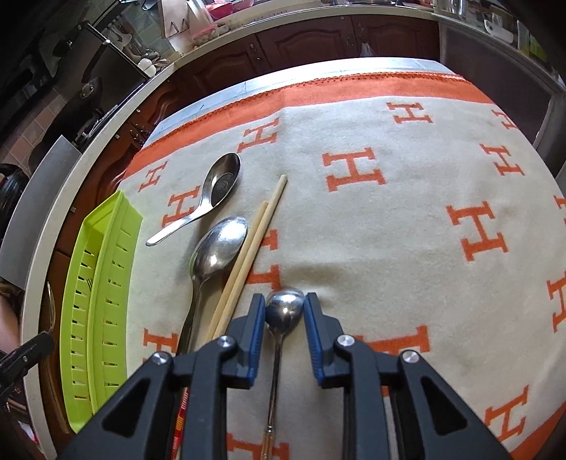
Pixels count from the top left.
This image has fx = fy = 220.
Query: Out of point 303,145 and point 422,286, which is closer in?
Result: point 422,286
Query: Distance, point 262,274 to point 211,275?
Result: about 37mm
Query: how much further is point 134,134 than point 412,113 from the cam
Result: about 280mm
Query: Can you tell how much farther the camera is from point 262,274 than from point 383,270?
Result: about 24mm
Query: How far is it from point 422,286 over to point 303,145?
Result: about 159mm
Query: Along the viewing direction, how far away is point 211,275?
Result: about 148mm
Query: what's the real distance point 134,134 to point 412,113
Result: about 662mm
